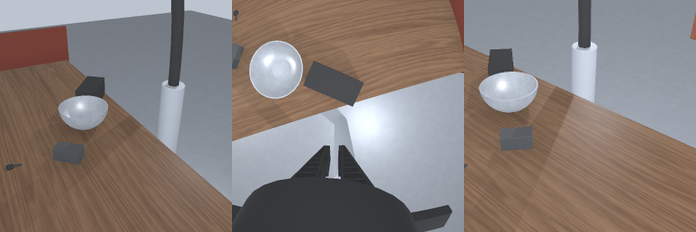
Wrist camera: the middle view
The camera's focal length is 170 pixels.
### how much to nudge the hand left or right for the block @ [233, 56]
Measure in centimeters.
That's 31.2 cm to the left.

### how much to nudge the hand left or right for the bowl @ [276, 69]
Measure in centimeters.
That's 18.5 cm to the left.

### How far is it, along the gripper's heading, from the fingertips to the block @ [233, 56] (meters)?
0.301 m more.

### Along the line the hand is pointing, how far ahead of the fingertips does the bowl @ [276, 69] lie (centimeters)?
Something like 33.6 cm.

